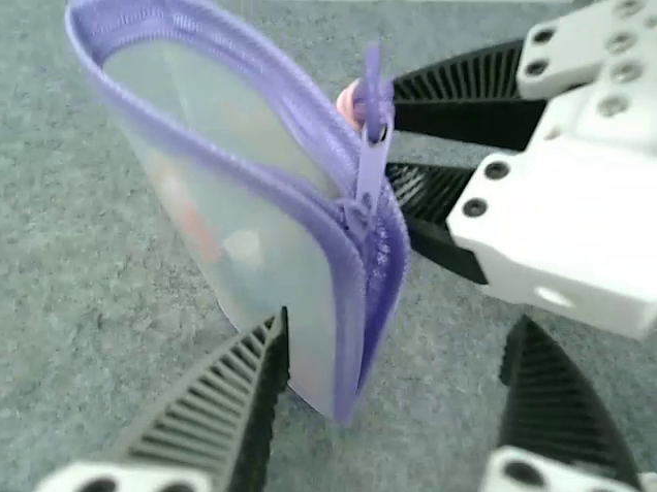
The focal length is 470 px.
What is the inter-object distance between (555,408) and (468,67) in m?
0.108

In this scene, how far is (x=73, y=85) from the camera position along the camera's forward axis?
373mm

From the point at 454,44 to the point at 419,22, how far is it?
0.149 ft

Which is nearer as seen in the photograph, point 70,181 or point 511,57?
point 511,57

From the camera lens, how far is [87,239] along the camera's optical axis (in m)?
0.313

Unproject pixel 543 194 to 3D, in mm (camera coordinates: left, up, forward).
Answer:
(-48, 11, 104)

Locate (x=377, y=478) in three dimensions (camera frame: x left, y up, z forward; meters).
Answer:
(-0.030, -0.141, 0.285)

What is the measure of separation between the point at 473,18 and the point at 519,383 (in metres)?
0.547

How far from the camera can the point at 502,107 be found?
0.140 metres

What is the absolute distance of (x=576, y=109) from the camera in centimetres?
11.1

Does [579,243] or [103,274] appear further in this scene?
[103,274]

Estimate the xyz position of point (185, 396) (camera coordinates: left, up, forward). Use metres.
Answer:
(0.028, -0.030, 0.093)

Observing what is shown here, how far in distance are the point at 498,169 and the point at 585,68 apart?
0.108 feet

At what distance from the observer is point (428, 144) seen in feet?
1.411

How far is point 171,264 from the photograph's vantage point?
1.041ft

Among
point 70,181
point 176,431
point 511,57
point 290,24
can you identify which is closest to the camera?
point 176,431

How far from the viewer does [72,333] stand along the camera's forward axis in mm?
282

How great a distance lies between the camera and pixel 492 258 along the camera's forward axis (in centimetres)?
11.0

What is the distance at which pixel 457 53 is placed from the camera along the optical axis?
0.504 meters

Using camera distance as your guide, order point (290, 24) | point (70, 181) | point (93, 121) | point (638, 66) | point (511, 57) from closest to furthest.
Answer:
1. point (638, 66)
2. point (511, 57)
3. point (70, 181)
4. point (93, 121)
5. point (290, 24)

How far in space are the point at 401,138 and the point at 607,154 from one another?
0.335 metres
